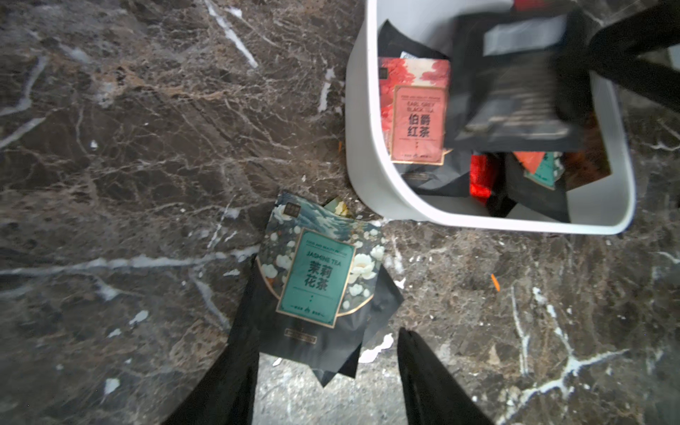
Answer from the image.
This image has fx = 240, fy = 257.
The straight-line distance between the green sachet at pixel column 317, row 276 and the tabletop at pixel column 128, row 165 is 12cm.
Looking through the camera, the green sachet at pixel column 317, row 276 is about 15cm away.
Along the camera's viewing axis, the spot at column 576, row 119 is 16cm out.
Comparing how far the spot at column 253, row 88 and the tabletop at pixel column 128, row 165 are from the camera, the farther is the spot at column 253, row 88.
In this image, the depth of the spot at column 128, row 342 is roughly 12cm.
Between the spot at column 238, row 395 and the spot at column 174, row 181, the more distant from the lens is the spot at column 174, row 181.
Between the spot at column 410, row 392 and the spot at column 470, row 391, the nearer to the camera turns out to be the spot at column 410, row 392.
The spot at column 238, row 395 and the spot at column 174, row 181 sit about 12cm from each other.
